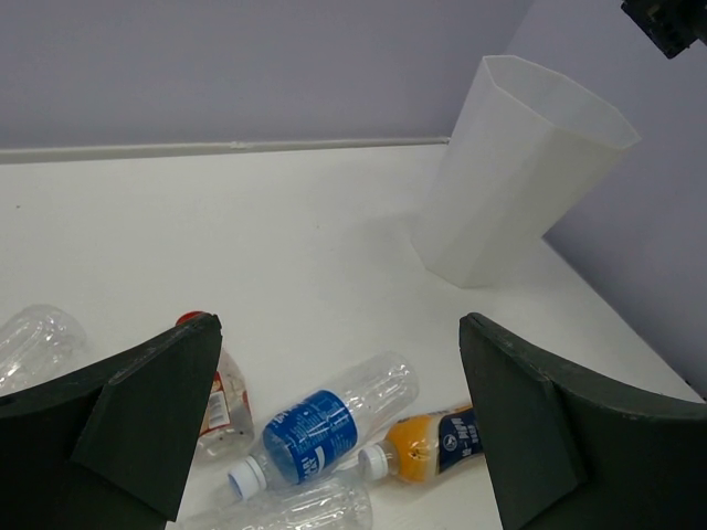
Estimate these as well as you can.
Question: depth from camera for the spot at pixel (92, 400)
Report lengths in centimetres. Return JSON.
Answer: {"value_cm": 7.6}

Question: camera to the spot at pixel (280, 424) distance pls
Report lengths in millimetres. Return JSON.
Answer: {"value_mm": 392}

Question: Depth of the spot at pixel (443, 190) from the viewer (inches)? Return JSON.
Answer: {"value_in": 24.1}

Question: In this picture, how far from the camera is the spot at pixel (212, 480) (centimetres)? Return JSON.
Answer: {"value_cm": 38.4}

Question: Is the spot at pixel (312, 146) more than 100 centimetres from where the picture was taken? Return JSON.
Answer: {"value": false}

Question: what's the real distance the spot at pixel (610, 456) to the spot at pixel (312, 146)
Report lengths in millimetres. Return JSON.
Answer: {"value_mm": 824}

